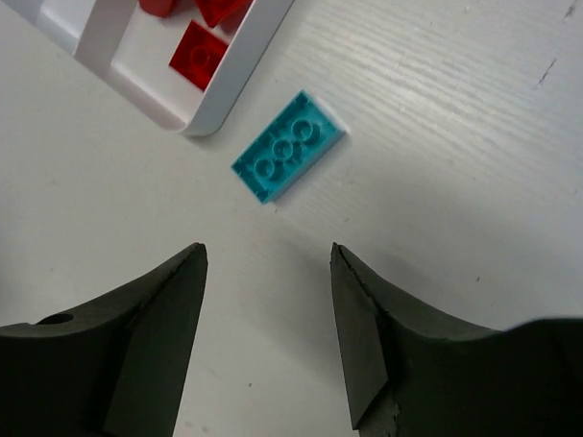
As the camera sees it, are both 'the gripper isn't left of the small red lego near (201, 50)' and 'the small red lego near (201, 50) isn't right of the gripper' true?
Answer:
Yes
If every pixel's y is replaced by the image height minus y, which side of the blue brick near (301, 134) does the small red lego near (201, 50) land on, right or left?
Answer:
Left
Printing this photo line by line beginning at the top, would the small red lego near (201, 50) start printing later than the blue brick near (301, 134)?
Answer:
No
